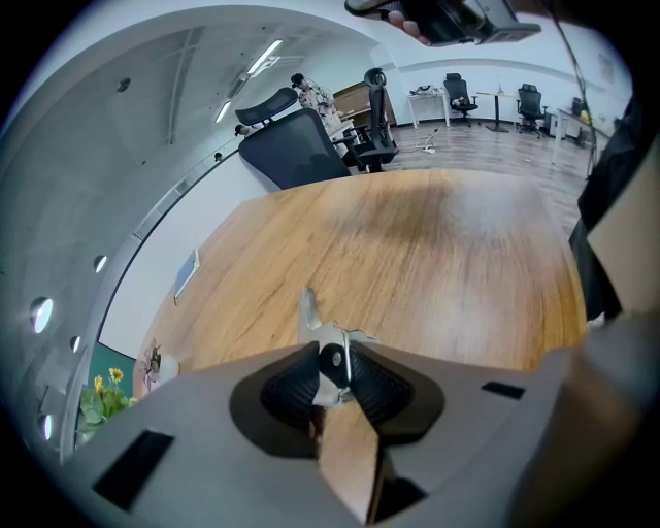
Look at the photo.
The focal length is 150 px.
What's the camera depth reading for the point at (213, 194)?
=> 58.1 centimeters.
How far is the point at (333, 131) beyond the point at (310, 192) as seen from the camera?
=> Around 92.6 centimeters, I think.
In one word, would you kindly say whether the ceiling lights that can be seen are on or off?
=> On
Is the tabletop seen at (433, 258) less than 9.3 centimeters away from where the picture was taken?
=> Nope.
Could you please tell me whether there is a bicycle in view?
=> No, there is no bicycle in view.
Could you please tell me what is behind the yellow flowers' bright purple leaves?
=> The leaves by the yellow flowers are actually green, not purple, and a dark green surface is behind them.
